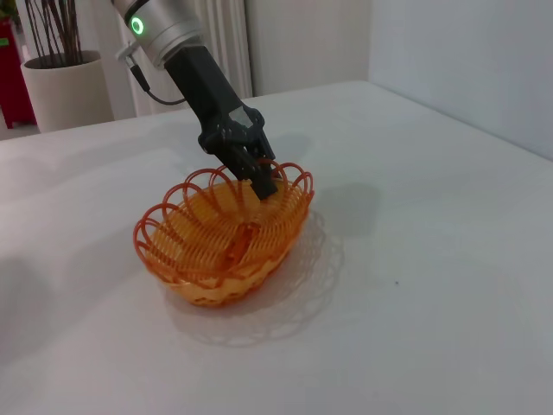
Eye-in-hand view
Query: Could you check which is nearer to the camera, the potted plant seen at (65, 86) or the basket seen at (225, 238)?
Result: The basket.
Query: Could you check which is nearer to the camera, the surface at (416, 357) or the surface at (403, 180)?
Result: The surface at (416, 357).
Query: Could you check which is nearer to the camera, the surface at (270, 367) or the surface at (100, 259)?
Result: The surface at (270, 367).
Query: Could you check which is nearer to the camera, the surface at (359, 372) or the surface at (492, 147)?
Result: The surface at (359, 372).
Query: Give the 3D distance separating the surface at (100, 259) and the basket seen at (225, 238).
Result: 4 inches.
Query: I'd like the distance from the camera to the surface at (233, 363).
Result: 13 inches.
